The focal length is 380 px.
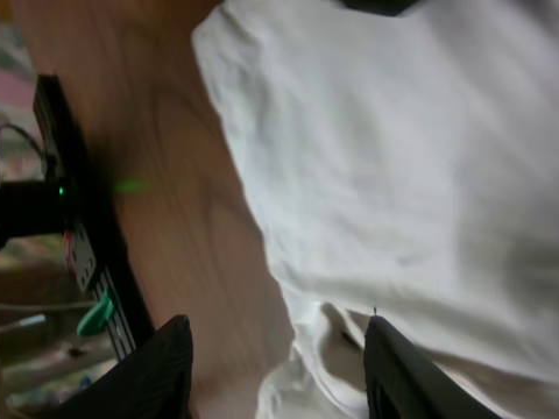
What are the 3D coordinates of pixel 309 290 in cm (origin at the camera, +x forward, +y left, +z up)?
(19.8, -1.6, -4.2)

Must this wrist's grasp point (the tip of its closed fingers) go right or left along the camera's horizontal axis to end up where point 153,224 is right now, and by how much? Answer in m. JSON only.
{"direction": "left", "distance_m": 0.114}

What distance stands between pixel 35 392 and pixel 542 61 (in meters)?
1.868

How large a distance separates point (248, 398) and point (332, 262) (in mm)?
139

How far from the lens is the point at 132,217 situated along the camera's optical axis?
1.223 ft

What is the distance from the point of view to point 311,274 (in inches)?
7.71

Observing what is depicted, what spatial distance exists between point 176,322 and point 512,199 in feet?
0.410

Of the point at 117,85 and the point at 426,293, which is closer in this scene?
the point at 426,293

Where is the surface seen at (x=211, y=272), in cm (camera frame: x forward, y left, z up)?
(28.3, 5.1, -4.7)

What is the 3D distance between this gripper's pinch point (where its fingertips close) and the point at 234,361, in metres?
0.195

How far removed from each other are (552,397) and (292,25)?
7.63 inches

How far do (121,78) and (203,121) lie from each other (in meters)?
0.146

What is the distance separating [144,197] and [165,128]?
73 mm

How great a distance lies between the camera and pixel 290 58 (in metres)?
0.187

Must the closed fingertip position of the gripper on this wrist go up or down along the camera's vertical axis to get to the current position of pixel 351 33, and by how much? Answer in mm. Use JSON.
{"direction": "up", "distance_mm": 113}

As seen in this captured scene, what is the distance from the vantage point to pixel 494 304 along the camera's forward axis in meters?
0.146

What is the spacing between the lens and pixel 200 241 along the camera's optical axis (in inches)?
11.42

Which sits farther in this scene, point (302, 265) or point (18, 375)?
point (18, 375)

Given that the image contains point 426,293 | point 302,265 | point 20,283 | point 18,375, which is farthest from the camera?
point 20,283

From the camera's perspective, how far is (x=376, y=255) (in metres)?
0.174

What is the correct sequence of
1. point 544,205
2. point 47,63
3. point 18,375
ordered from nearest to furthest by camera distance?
point 544,205 < point 47,63 < point 18,375

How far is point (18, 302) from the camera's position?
1.600 m

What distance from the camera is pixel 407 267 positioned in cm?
16.6

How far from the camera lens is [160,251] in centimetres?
33.8

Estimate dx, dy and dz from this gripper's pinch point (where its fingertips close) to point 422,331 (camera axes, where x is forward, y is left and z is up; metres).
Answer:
(0.068, -0.062, -0.018)

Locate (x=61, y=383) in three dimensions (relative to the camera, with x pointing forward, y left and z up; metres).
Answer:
(1.540, 0.895, -0.714)

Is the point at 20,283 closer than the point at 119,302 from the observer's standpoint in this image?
No
